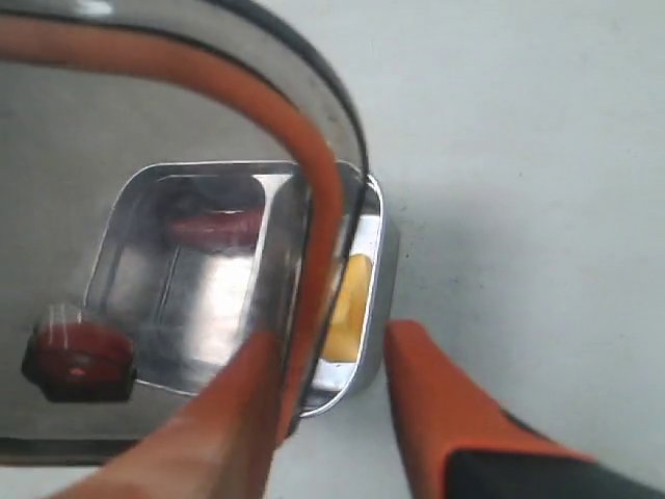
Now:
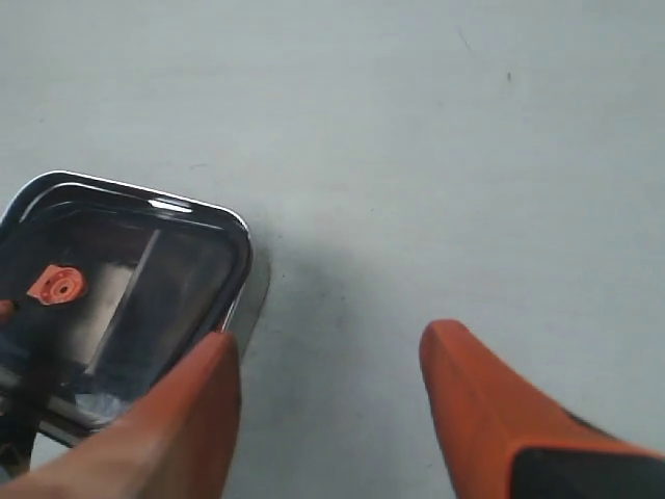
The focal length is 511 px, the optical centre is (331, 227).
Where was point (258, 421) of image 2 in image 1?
[379, 425]
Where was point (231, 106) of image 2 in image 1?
[338, 59]
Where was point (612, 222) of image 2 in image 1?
out of view
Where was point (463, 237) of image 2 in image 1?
[640, 215]
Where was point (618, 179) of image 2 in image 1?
out of view
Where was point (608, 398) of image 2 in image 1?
out of view
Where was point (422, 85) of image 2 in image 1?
[578, 14]
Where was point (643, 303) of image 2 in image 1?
out of view
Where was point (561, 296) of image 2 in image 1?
out of view
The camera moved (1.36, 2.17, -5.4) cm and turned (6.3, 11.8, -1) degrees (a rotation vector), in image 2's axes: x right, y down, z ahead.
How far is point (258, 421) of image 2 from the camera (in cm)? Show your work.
Same point in image 1: (379, 425)
Lens distortion: small
With the camera's turn undone = (379, 425) rotated by (-6.3, -11.8, 1) degrees = (269, 493)
Disparity in y = 493 - 421 = 72 px
Pixels from centre = 493 - 227 = 266 px
Depth = (focal length · move down - pixels from centre · move ahead) / disparity = (511 · 2.17 - 266 · (-5.4)) / 72 = (1108.87 - (-1436.4)) / 72 = 2545.27 / 72 = 35.4 cm
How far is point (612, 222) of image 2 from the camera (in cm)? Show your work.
Same point in image 1: out of view, so can't triangulate
Depth ≈ 34.7 cm
